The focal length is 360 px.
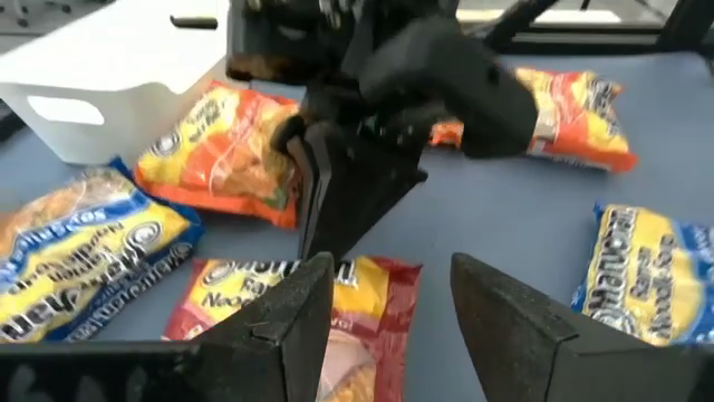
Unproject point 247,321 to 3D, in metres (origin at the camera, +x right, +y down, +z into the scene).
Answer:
(-0.020, 0.021, 0.065)

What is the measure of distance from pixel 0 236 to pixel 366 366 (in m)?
0.235

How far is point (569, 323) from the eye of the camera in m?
0.064

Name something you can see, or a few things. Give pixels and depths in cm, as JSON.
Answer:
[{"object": "red packet", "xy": [357, 302], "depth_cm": 17.2}]

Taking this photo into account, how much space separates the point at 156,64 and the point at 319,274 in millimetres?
428

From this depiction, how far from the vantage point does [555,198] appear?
27.5 centimetres

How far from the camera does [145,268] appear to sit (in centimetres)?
21.9

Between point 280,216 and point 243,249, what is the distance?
0.109 feet

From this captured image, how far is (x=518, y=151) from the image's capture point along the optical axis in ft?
0.430

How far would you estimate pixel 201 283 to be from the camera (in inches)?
7.45

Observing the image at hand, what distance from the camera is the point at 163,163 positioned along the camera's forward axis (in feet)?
0.842

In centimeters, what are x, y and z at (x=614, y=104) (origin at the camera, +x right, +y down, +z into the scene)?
(26.2, -10.3, 36.9)

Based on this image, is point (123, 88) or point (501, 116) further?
point (123, 88)

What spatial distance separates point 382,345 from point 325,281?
0.087 meters

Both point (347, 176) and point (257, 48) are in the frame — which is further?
point (347, 176)

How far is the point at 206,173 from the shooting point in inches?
9.61

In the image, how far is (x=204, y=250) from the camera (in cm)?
24.5

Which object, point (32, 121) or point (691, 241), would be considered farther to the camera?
point (32, 121)
